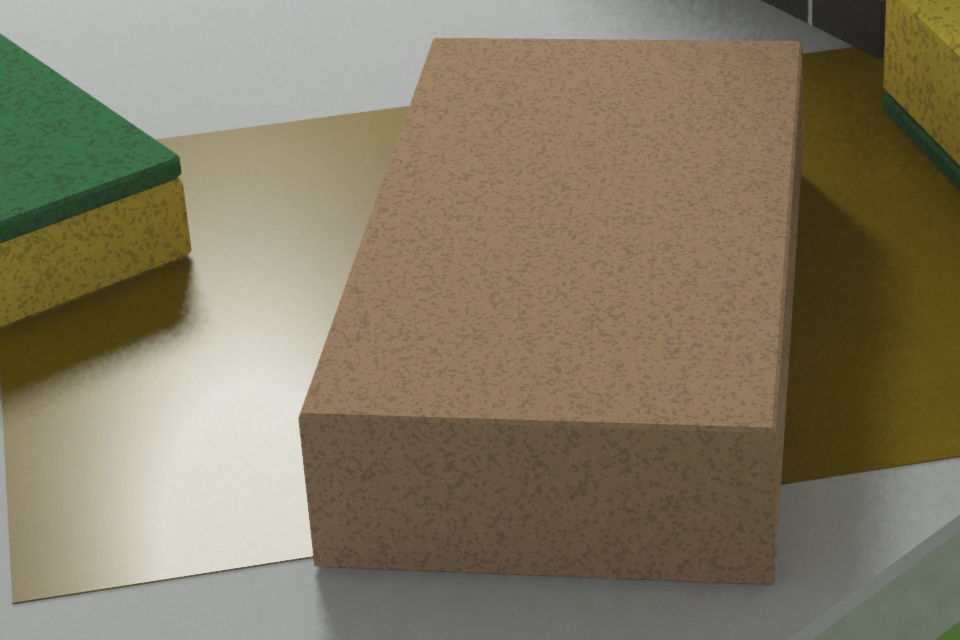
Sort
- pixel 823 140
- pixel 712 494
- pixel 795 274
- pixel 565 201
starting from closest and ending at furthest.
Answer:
pixel 712 494, pixel 565 201, pixel 795 274, pixel 823 140

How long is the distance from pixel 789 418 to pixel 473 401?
0.09 meters

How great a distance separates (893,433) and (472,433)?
11.1 centimetres

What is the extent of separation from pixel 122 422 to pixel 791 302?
163 mm

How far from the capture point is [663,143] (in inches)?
24.53

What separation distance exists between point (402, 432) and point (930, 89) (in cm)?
22.3

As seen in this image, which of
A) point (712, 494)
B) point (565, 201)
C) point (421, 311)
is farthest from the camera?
point (565, 201)

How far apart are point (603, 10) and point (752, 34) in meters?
0.05

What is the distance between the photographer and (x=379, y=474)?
0.53 m

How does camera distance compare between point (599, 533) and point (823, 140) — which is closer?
point (599, 533)

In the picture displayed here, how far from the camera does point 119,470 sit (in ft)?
1.92

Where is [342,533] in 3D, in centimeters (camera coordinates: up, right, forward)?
(-4.5, -2.9, 54.3)

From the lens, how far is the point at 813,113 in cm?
72.0

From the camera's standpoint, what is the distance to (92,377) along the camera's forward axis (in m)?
0.62

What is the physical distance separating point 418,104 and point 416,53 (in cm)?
12.3

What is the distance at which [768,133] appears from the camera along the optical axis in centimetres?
62.4

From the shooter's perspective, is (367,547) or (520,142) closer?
(367,547)

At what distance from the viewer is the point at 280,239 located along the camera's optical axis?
2.211ft

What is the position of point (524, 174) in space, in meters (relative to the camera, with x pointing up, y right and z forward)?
(0.035, 0.011, 0.613)

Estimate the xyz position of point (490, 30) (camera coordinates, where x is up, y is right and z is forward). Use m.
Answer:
(0.088, 0.003, 0.780)

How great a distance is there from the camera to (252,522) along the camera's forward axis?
0.56m

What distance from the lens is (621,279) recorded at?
0.57 meters

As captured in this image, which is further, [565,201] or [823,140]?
[823,140]
